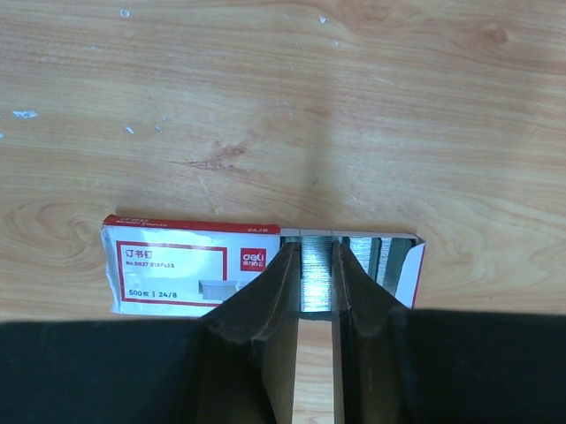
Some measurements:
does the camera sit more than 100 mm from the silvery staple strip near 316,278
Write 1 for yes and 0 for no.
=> 1
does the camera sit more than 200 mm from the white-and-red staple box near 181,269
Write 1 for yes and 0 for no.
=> 0
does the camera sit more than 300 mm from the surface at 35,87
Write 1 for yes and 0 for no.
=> 0
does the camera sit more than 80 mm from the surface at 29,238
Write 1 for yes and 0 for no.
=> 1
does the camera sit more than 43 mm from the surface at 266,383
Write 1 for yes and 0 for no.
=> 1
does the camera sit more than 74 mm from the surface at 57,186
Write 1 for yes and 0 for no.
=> 1
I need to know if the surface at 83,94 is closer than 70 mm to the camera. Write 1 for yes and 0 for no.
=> 0
